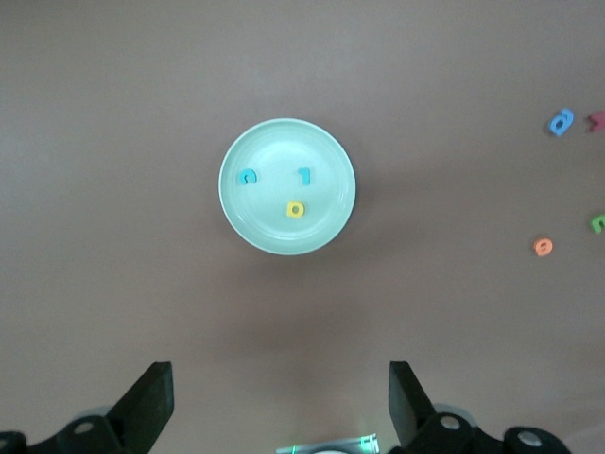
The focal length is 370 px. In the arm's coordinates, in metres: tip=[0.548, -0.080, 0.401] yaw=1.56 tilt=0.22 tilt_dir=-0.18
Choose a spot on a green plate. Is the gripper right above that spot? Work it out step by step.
Green plate: at (275, 228)
Where the gripper would land: (308, 191)
Error right in the picture ≈ -0.050 m
Error up in the picture ≈ -0.056 m
Picture right, in the arm's axes = (cos(yaw), sin(yaw)) = (cos(1.56), sin(1.56)) = (0.011, 1.000)
Picture up, in the arm's axes = (-sin(yaw), cos(yaw)) = (-1.000, 0.011)
Move = error right · picture right + error up · picture up = -0.050 · (0.011, 1.000) + (-0.056) · (-1.000, 0.011) = (0.055, -0.051) m
Target = tip + move = (0.548, -0.080) + (0.055, -0.051) = (0.603, -0.131) m
Length of the move = √(0.055² + (-0.051)²) = 0.075 m
Lined up (within 0.02 m)? 0.075 ≥ 0.02, so no
